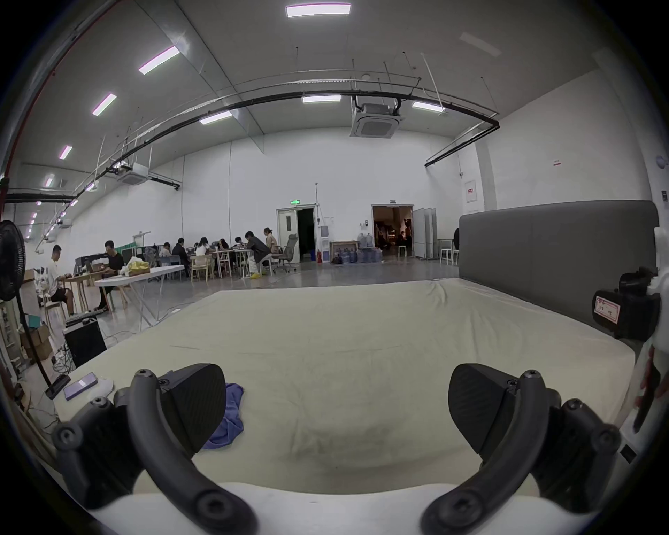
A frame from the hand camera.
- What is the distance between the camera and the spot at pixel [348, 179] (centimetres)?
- Its depth is about 687.9 centimetres.
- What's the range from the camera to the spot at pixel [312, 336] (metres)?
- It's roughly 0.697 metres from the lens.
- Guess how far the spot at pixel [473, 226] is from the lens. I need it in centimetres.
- The camera is 118.3 centimetres from the spot at pixel [473, 226].
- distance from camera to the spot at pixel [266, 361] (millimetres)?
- Roughly 529 millimetres.
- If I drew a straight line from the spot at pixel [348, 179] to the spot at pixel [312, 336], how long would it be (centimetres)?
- They're about 714.7 centimetres apart.
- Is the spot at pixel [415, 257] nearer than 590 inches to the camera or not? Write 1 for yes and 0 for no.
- 1
